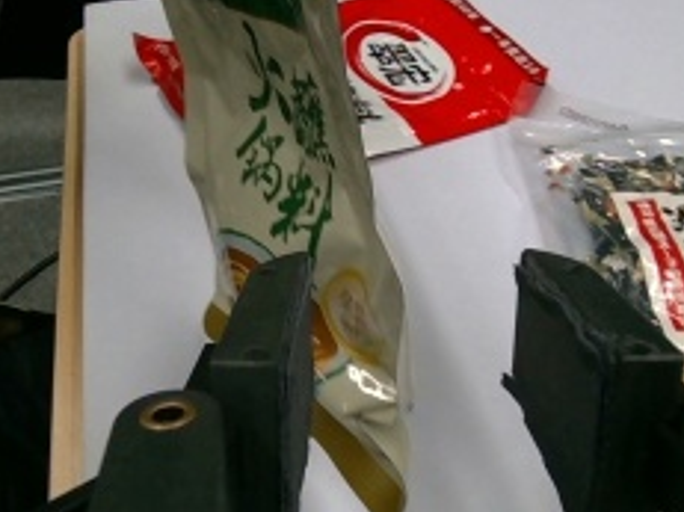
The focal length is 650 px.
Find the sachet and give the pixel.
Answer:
[288,182]

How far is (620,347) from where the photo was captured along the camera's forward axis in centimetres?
7.2

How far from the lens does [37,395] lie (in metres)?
0.355

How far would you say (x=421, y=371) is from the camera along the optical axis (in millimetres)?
257

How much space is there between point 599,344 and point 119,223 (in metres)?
0.279

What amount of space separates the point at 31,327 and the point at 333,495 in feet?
0.917

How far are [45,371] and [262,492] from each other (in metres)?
0.346

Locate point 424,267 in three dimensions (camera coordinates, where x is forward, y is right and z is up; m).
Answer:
(0.294, 0.038, -0.005)

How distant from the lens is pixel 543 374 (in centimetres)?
8.9

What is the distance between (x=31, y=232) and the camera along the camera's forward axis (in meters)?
1.247

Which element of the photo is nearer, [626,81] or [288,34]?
[288,34]

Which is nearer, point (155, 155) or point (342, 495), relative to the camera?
point (342, 495)

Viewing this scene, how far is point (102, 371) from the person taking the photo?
261 millimetres

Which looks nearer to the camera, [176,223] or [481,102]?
[176,223]

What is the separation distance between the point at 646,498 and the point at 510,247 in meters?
0.233

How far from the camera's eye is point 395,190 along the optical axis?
328 millimetres

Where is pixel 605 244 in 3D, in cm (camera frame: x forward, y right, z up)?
(28.0, 11.6, 0.5)

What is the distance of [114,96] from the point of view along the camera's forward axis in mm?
383
